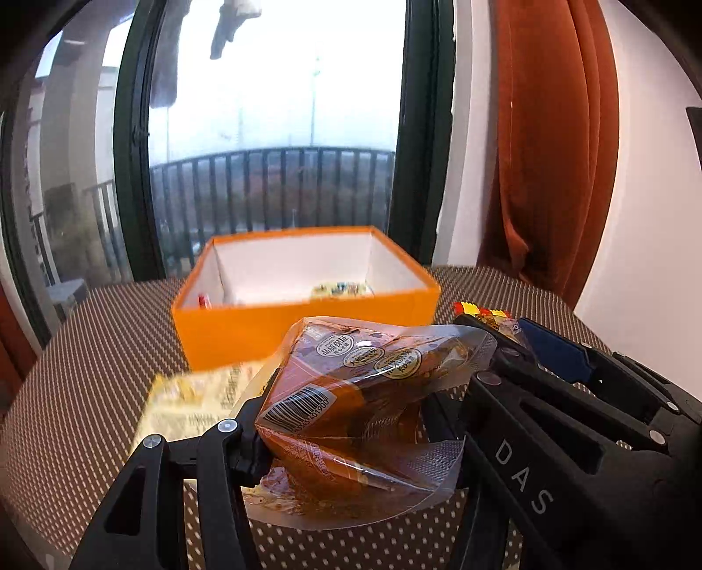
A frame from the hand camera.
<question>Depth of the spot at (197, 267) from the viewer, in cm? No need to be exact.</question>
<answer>about 31cm</answer>
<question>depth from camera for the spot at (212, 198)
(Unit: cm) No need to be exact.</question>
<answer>about 63cm</answer>
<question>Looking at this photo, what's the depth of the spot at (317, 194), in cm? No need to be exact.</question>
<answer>about 69cm</answer>
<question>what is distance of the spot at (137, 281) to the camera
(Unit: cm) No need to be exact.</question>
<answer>about 61cm</answer>
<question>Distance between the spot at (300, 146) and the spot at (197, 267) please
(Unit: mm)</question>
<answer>about 474mm</answer>
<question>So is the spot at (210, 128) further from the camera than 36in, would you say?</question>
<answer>no</answer>
